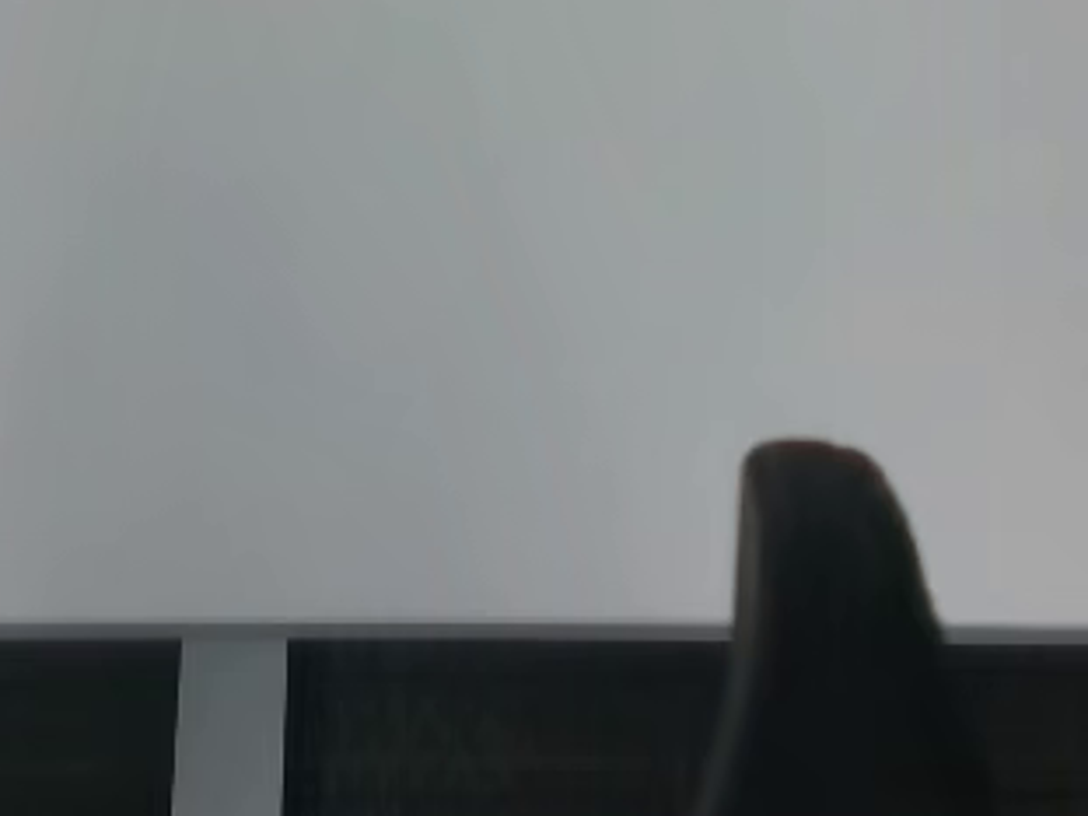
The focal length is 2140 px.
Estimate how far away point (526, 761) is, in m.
1.298
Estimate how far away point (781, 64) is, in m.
0.526
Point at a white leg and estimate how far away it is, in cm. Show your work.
Position in the image: (229, 768)
Endpoints: (175, 780), (280, 784)
Span in the image = sqrt((280 - 175)^2 + (784 - 780)^2) = 105 px
True span ≈ 6.3 cm
Depth = focal length * true span / span in the image = 2140 * 6.3 / 105 = 128.4 cm
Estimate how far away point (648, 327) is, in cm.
49.8
